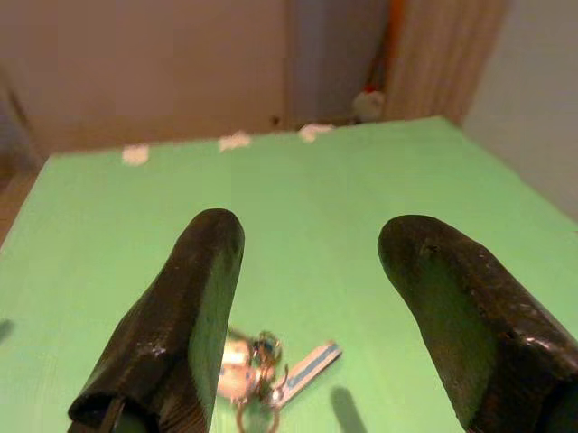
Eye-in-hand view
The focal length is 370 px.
From where this photo was taken, how far away is the keys near [260, 363]? I need it in mm.
248
Does the spot at pixel [332, 365] or the spot at pixel [478, 143] sit farther from the camera?
spot at pixel [478, 143]
Is the spot at pixel [488, 263] at a shallower depth than the spot at pixel [154, 214]?
Yes
Which is the more faraway one, the spot at pixel [482, 170] or the spot at pixel [24, 213]?
spot at pixel [482, 170]
Estimate how far from the lens the spot at pixel [73, 190] is. I need it in mm.
401
